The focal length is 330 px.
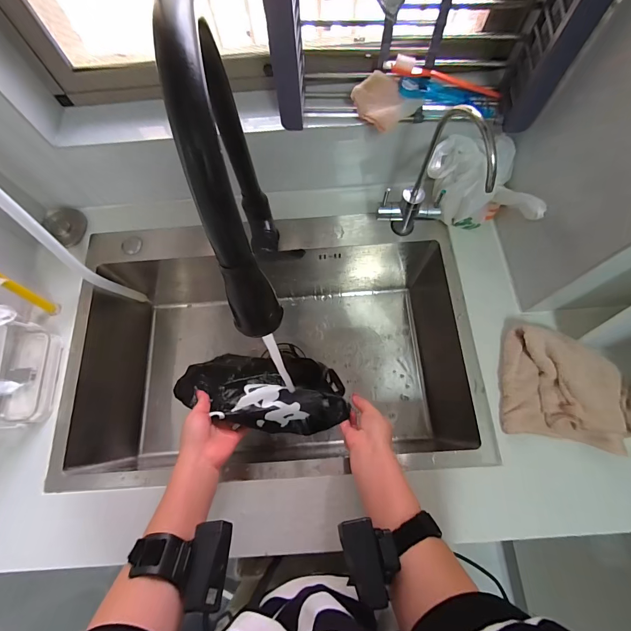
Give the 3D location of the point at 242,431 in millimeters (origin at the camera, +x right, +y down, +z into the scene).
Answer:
(-104, 166, 478)

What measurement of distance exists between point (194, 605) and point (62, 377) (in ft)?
1.367

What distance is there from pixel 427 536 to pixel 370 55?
58.2 cm

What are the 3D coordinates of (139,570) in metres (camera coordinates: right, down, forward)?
(-0.160, 0.231, 0.301)

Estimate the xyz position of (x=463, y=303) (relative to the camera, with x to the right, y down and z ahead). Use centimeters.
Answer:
(24.4, -2.0, 55.1)

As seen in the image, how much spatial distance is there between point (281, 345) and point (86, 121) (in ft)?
1.683

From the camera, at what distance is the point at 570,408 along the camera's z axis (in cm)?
46.6

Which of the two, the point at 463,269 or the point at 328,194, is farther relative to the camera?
the point at 328,194

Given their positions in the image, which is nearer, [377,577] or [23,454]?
[377,577]

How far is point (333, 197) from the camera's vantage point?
0.636m

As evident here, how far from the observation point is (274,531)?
1.480 feet

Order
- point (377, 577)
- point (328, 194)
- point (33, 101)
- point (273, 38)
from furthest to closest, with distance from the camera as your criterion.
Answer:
point (328, 194)
point (33, 101)
point (273, 38)
point (377, 577)

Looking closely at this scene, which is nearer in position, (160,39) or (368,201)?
(160,39)

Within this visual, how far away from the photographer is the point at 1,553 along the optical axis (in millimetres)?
455

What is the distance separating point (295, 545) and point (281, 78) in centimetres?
59.6

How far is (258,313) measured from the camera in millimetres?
302

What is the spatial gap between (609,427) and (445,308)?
10.55 inches

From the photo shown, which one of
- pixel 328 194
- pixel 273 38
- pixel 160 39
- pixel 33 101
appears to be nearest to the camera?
pixel 160 39

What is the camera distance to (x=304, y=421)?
48.4 centimetres

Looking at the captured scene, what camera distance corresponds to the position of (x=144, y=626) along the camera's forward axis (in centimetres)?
27.6

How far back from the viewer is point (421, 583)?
0.980 ft

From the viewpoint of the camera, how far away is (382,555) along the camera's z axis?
30.5cm

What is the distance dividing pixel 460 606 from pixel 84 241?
74.3 cm
